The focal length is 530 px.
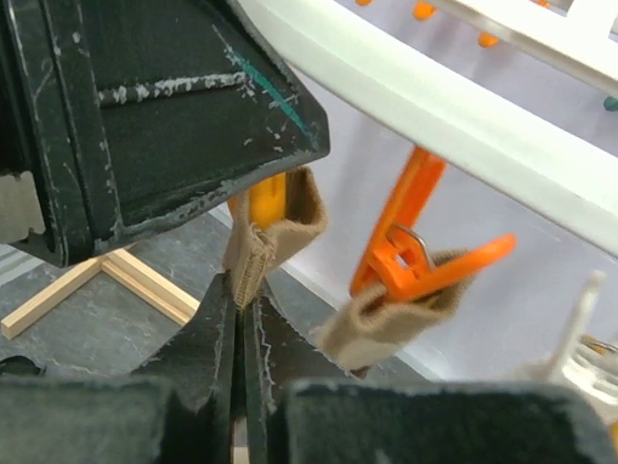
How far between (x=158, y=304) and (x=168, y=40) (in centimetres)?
51.8

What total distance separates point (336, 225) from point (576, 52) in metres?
0.47

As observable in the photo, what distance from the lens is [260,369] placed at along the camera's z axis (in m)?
0.08

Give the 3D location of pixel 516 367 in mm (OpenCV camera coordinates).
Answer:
(232, 153, 625)

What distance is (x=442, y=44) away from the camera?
1.706 feet

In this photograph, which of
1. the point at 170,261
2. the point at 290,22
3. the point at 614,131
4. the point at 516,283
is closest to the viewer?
the point at 290,22

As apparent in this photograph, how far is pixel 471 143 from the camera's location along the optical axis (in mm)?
117

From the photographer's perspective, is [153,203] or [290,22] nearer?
[153,203]

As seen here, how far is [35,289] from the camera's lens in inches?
21.71

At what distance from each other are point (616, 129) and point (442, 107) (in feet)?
1.42

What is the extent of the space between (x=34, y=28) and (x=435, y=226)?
0.56 metres

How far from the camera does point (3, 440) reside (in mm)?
30

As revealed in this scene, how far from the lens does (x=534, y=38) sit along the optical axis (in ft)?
0.70

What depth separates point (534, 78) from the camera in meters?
0.49

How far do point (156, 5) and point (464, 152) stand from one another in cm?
7.1

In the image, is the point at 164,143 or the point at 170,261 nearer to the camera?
the point at 164,143

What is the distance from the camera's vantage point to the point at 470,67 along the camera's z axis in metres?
0.52

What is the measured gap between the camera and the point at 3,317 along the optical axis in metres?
0.52

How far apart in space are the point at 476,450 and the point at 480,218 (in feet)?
1.86

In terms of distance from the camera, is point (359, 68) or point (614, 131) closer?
point (359, 68)

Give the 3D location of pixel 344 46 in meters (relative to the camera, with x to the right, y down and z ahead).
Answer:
(0.008, -0.042, 0.119)

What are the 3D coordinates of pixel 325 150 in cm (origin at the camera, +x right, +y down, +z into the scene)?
(0.4, -2.1, 13.8)

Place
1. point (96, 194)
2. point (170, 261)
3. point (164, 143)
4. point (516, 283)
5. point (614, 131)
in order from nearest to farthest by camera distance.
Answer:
point (96, 194) → point (164, 143) → point (614, 131) → point (516, 283) → point (170, 261)
